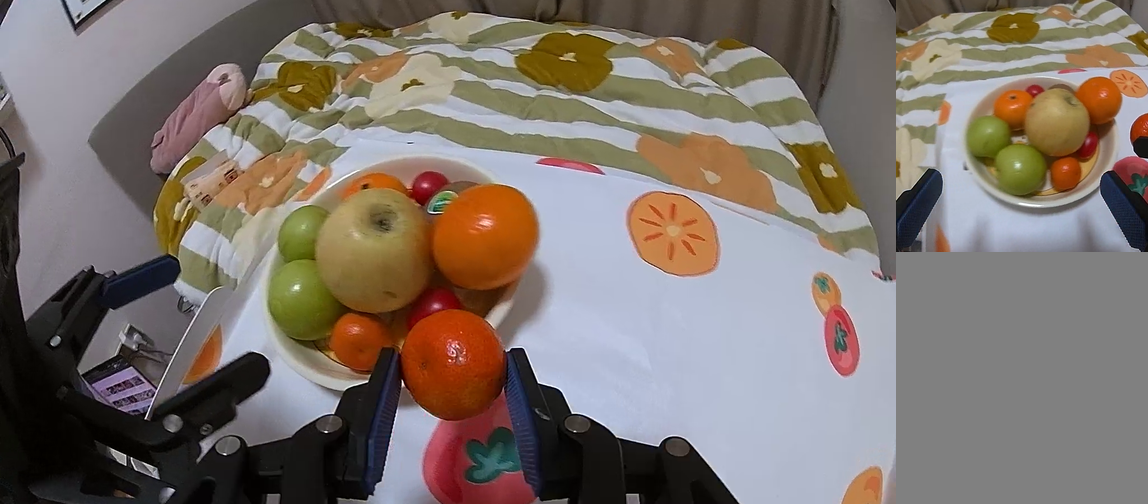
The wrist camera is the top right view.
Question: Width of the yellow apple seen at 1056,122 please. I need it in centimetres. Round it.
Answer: 7 cm.

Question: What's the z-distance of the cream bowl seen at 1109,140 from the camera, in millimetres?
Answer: 213 mm.

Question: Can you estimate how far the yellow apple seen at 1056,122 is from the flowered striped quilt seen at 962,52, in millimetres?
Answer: 676 mm.

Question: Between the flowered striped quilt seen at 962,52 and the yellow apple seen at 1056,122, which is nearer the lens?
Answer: The yellow apple.

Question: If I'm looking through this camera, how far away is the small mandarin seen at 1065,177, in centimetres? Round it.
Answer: 18 cm.

